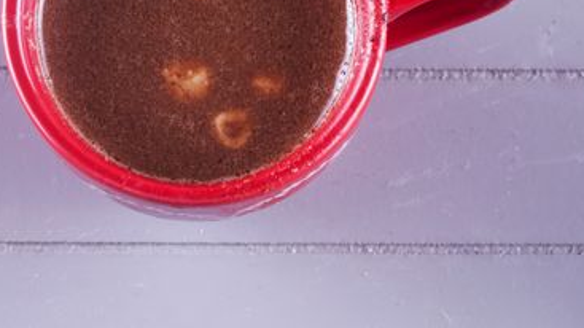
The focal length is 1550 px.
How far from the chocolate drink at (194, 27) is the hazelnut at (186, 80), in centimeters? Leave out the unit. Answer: 1.3
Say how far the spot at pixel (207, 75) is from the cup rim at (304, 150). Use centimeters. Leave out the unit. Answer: 3.3
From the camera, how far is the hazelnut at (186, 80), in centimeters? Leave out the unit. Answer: 37.2
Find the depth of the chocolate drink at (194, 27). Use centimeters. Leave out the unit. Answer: 37.5
